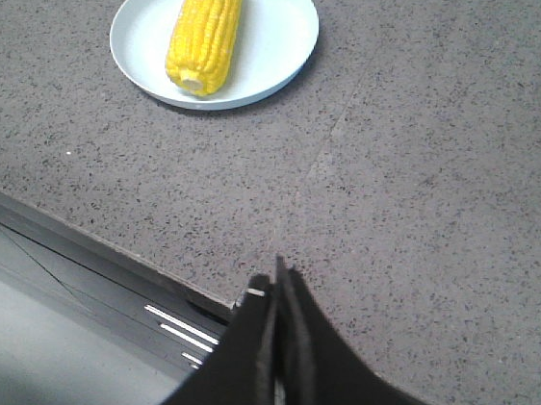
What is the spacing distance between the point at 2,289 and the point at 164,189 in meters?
0.984

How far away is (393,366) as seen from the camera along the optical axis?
28.8 centimetres

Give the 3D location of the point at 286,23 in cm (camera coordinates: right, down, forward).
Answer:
(1.5, -16.7, 43.6)

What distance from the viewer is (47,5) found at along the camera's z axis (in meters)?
0.463

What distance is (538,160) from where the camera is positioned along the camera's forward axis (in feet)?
1.176

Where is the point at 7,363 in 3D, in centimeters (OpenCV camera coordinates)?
(-57.5, 35.0, 106.0)

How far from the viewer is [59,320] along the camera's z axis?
110.0 cm

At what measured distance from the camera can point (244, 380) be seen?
0.237 ft

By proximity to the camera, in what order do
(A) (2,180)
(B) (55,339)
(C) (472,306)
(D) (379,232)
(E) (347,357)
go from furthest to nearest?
(B) (55,339) > (A) (2,180) > (D) (379,232) > (C) (472,306) > (E) (347,357)

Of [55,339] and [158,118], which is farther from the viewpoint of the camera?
[55,339]

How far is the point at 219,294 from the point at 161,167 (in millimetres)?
113

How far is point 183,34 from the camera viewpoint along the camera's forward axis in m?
0.369

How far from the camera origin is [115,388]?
1.029 metres

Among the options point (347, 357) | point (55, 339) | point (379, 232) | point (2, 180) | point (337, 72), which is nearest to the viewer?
point (347, 357)

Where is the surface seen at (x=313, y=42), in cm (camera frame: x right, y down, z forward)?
(3.7, -13.6, 40.0)

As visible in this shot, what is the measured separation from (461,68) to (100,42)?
0.325 m

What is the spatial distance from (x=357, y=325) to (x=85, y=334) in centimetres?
93.8

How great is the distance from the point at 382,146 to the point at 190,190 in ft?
0.499

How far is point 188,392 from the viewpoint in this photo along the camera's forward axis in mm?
69

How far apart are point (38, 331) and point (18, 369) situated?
3.35 inches

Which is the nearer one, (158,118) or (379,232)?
(379,232)

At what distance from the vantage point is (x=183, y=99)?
1.274ft

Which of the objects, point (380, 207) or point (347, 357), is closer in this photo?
point (347, 357)
